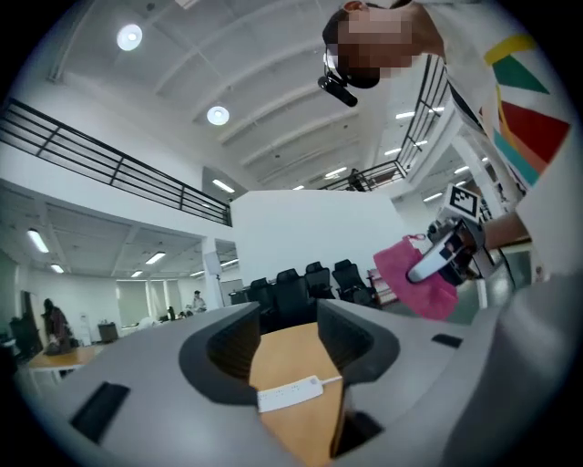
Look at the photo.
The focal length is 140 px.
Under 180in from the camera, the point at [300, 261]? Yes
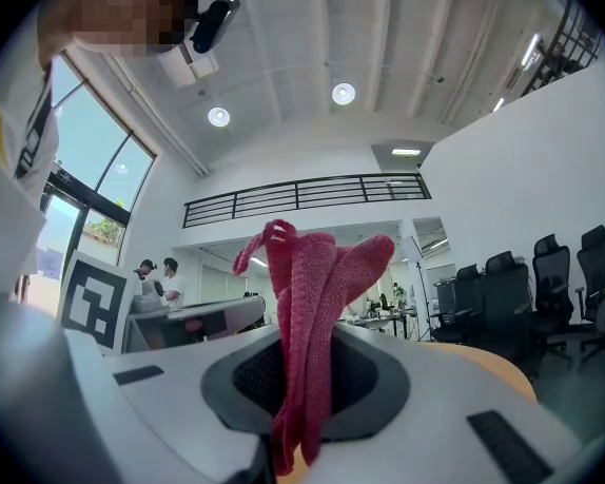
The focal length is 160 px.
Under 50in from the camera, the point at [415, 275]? No
